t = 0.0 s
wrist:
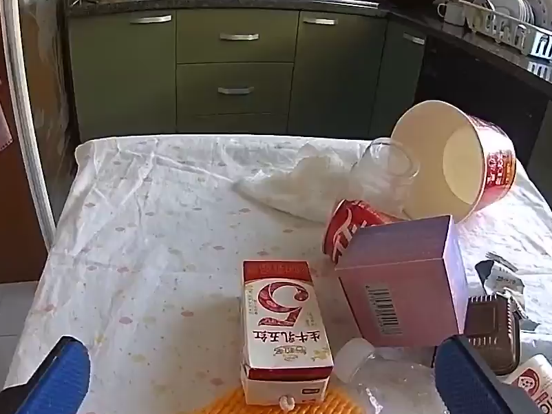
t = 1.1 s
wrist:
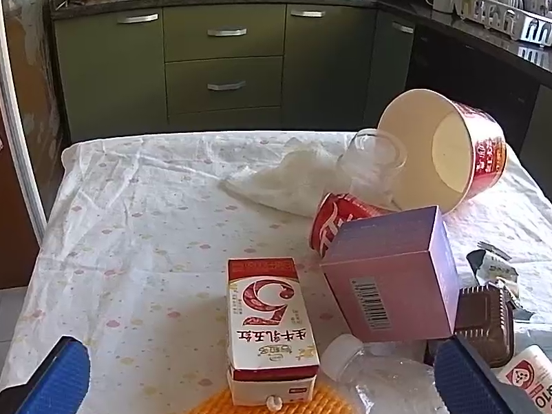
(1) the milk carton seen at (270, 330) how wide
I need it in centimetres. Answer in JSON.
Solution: {"answer_cm": 5.2}
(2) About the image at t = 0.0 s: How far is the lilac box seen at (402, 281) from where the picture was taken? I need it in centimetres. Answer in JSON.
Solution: {"answer_cm": 26.3}
